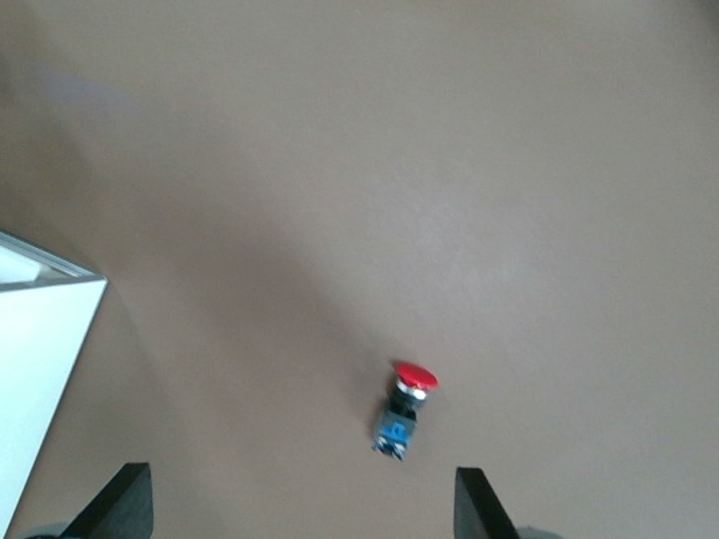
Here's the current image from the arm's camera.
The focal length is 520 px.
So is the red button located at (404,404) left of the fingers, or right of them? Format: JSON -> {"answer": "right"}
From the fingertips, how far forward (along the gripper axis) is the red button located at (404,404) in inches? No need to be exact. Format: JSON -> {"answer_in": 11}
